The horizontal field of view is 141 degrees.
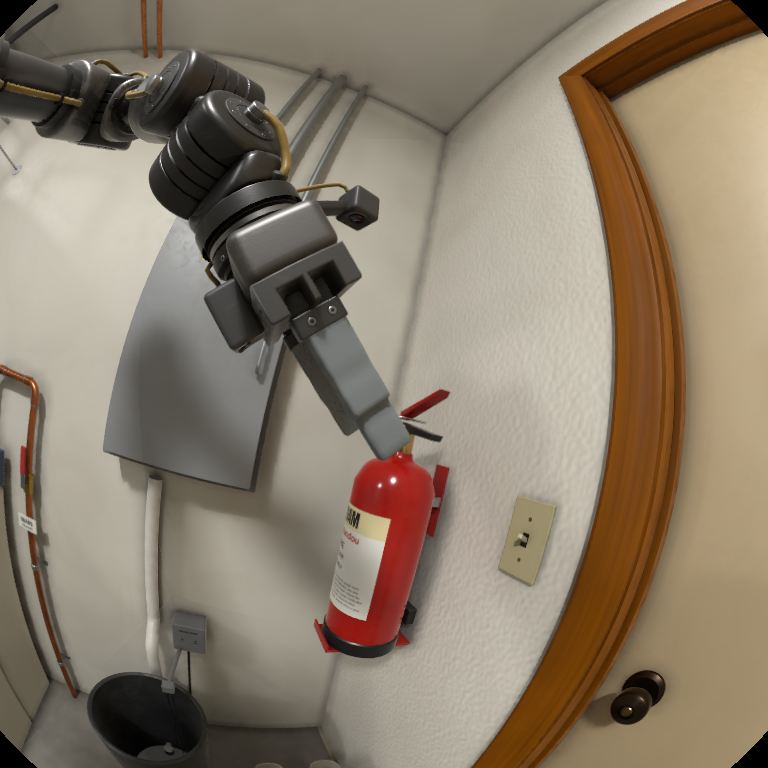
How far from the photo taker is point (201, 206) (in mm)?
144

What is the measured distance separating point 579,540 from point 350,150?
1.152 m

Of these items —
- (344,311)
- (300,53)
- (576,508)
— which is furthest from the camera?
(300,53)

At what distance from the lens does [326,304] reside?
0.138m

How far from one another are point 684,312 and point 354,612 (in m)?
0.690

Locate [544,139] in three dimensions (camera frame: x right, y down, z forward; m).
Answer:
(0.359, -0.547, 0.480)

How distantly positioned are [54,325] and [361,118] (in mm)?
1182

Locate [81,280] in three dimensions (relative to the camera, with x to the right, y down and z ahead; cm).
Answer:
(-77.1, -26.4, 49.5)

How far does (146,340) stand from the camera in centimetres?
48.9

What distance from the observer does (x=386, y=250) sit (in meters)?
0.859

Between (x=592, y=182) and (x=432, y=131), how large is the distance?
3.120 feet

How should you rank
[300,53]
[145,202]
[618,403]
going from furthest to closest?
[300,53] > [145,202] > [618,403]

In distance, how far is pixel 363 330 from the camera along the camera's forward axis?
2.679 ft

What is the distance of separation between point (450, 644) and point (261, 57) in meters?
1.836

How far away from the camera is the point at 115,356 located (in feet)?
1.789

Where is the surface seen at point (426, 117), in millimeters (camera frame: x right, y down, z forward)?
(173, -1088, 938)

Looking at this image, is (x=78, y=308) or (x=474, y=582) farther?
(x=78, y=308)

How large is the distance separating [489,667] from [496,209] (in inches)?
34.98

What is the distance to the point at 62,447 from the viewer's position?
0.462 meters

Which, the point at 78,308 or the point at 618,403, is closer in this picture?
the point at 618,403

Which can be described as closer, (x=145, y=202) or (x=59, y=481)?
(x=59, y=481)

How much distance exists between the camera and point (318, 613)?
0.710m

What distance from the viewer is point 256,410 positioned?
58.0 centimetres
